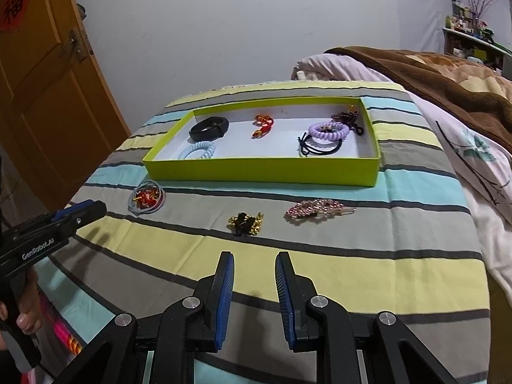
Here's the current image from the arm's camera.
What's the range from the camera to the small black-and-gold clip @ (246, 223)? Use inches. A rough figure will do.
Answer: 8 inches, roughly.
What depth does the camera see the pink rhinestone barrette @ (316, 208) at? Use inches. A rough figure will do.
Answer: That's 8 inches.
